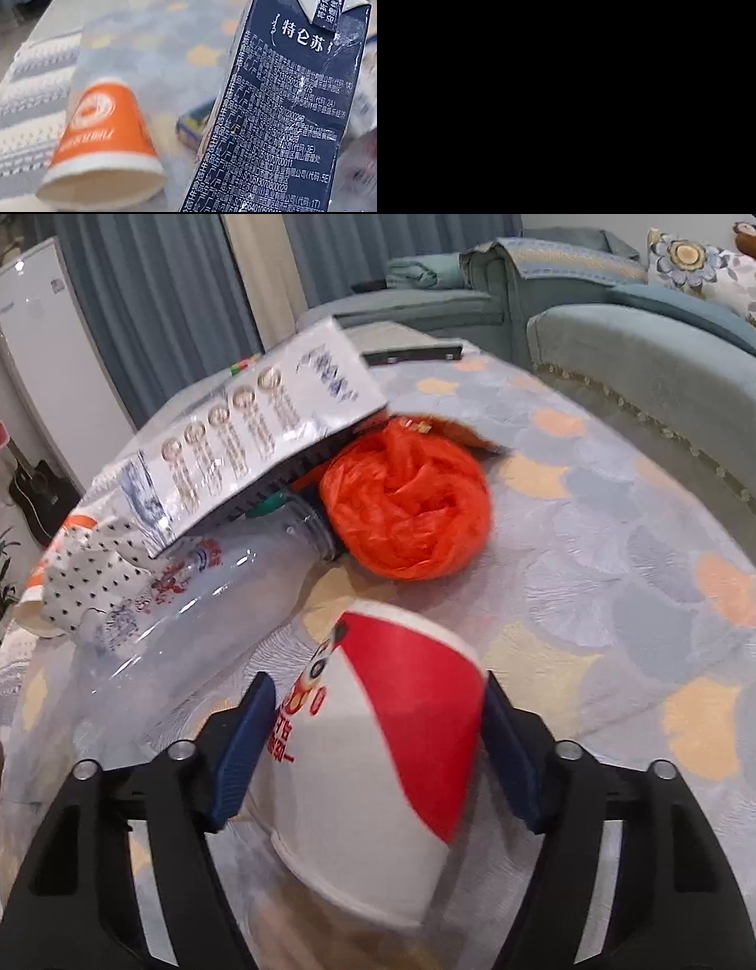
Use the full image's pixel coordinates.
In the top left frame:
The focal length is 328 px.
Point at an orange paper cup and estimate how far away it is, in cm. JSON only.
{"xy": [106, 141], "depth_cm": 23.2}
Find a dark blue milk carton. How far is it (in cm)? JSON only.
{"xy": [259, 178], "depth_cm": 8.5}
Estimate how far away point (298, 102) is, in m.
0.091
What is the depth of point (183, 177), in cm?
26.2
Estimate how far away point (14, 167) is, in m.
0.295
